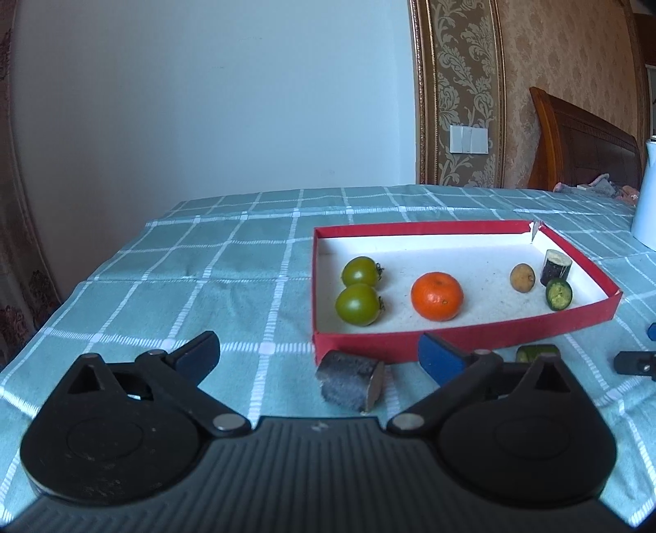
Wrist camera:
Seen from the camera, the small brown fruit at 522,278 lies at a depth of 26.1 cm.
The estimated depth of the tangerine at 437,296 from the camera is 23.0 cm.
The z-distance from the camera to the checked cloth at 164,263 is 37.9 cm.
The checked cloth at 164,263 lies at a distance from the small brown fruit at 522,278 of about 43.3 cm.
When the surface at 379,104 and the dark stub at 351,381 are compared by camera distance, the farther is the surface at 379,104.
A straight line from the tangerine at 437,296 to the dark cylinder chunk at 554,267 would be 16.2 cm long.
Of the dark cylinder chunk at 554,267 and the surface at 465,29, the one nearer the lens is the dark cylinder chunk at 554,267.
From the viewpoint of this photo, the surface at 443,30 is 68.1 cm away.
